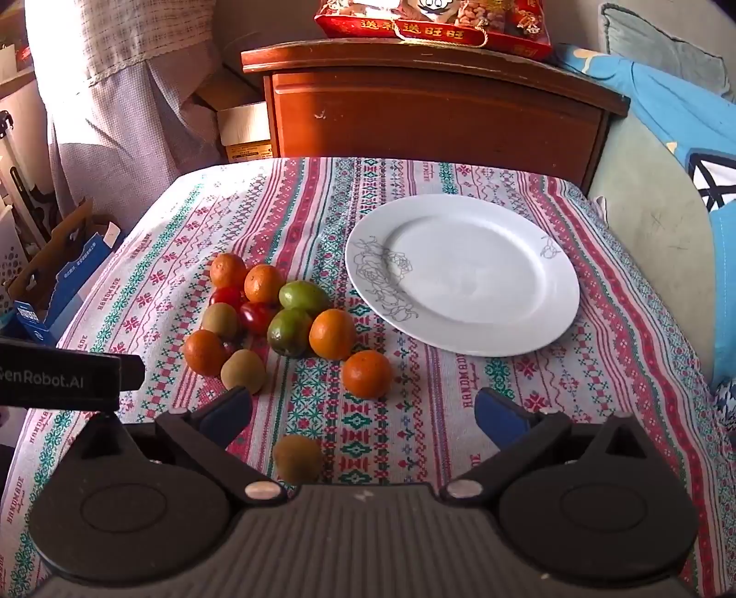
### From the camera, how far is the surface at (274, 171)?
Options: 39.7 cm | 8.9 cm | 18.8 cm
39.7 cm

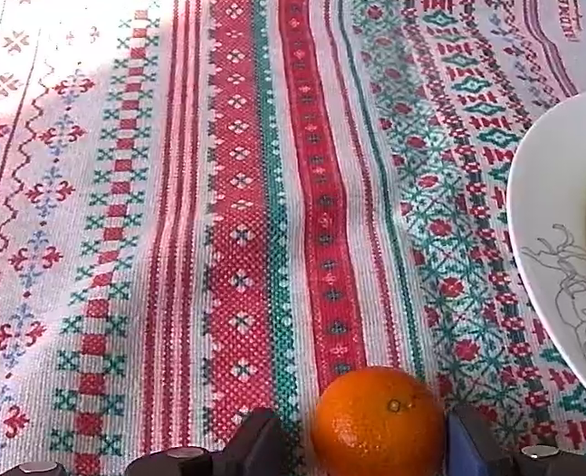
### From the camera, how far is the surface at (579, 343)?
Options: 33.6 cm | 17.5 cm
17.5 cm

